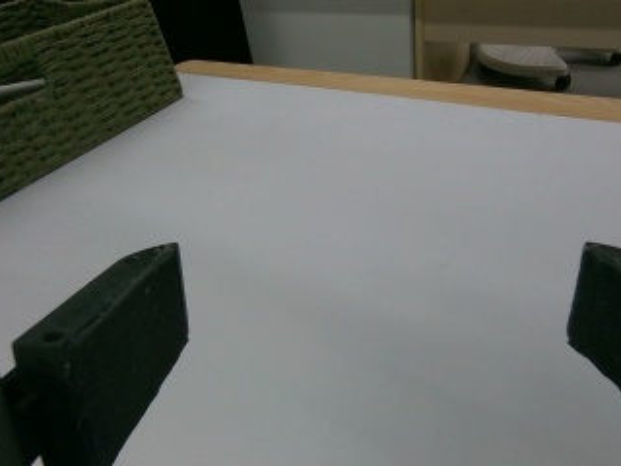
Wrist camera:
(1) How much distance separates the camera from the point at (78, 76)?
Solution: 45.4 centimetres
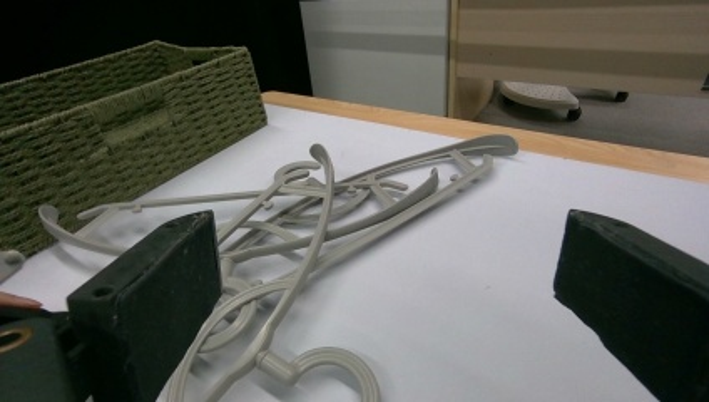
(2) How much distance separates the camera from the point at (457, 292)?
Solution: 28.1 centimetres
